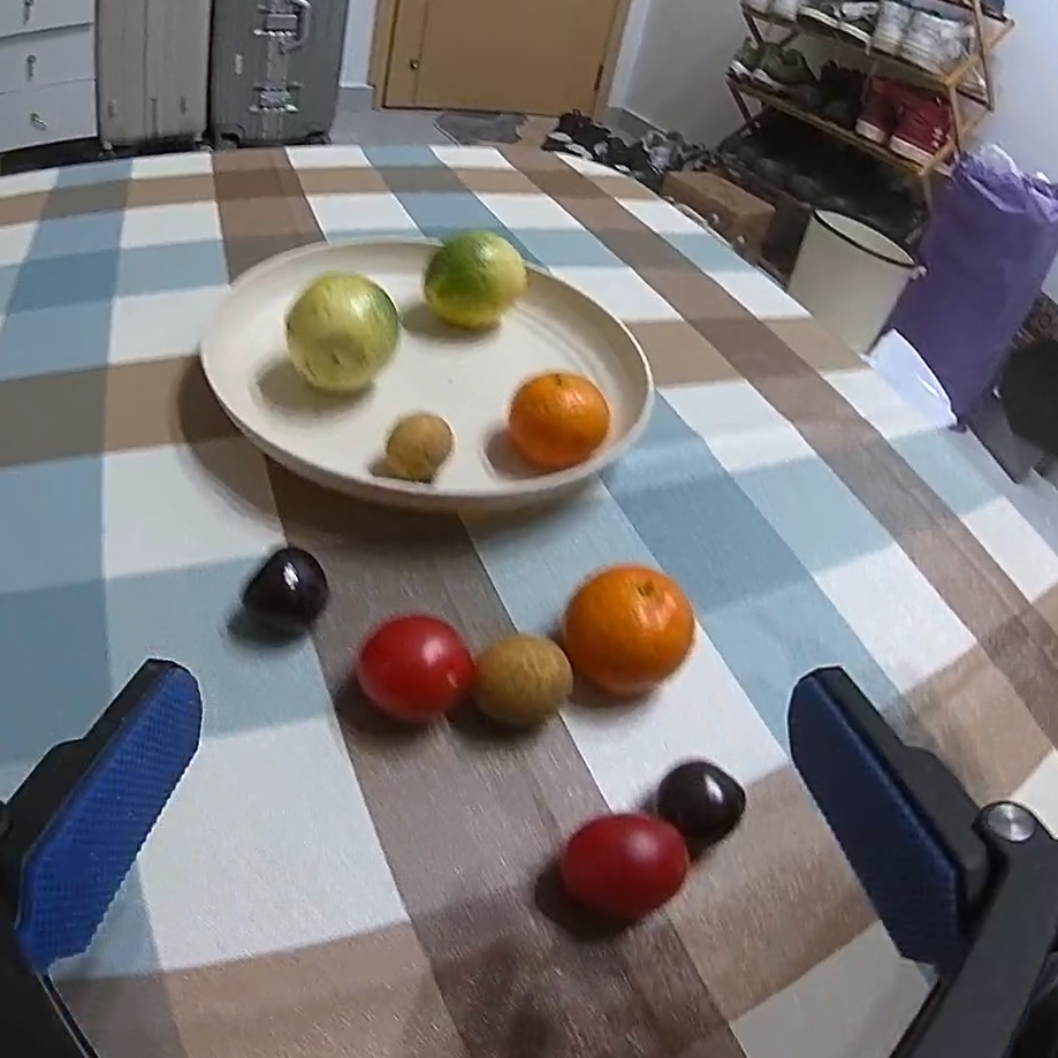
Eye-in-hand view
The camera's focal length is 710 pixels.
Measured in real life, the narrower of the green fruit at (343, 320) and the red tomato at (413, 668) is the red tomato.
toward the white plate at (465, 377), the camera-relative depth direction for the red tomato at (413, 668): farther
Pushing the green fruit at (343, 320) to the red tomato at (413, 668) moves it, in depth from the camera, closer
Pushing the white plate at (465, 377) to the dark fruit at (695, 798) moves it, in depth from the camera, closer
